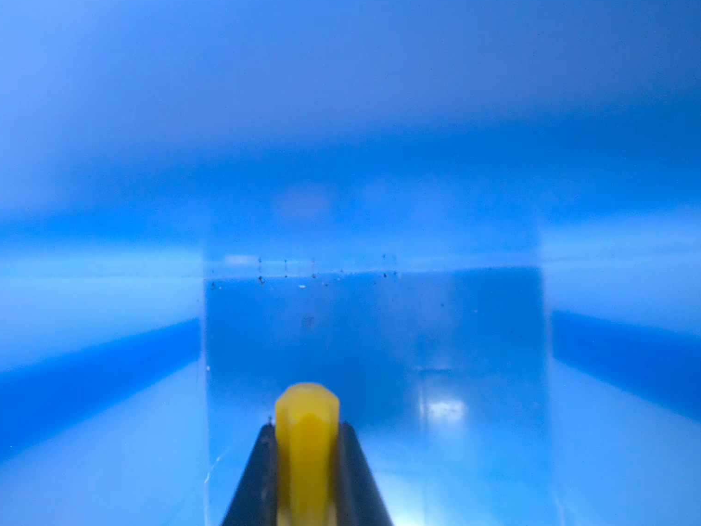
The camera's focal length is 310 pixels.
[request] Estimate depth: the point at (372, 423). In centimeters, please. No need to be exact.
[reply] 12 centimeters from the camera.
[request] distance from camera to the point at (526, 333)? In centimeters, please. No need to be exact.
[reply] It's 12 centimeters away.
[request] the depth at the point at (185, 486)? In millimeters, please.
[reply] It's 106 millimeters away.
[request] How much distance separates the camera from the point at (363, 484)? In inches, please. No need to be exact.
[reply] Roughly 3 inches from the viewpoint.
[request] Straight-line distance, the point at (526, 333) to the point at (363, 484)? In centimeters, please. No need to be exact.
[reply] Close to 8 centimeters.
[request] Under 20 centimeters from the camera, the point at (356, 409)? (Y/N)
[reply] Y.
